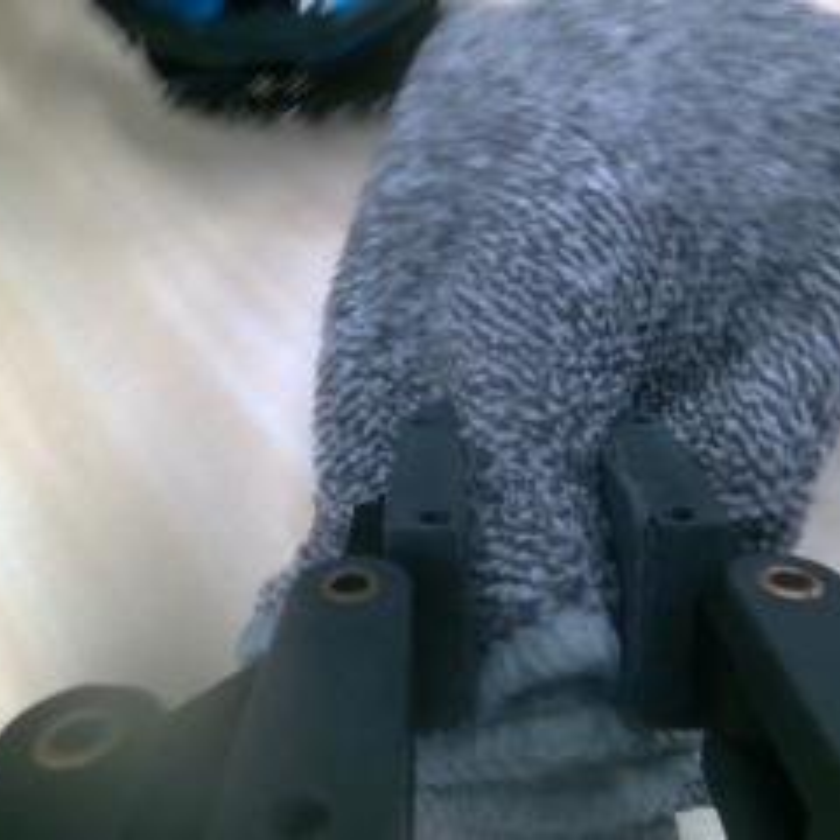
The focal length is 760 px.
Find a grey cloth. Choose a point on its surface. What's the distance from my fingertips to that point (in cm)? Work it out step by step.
Where the fingertips would meet: pixel (521, 463), depth ≈ 11.2 cm
Grey cloth: pixel (649, 236), depth ≈ 8.6 cm
Ahead = object depth - fingertip depth = 8.6 - 11.2 = -2.6 cm
Right of the fingertips ≈ 1.3 cm
Down from the fingertips ≈ -2.7 cm
Distance = √(ahead² + right² + down²) = √((-2.6)² + 1.3² + (-2.7)²) = 4.0 cm
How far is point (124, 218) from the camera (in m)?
0.164
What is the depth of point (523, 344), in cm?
8.2
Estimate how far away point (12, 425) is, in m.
0.146
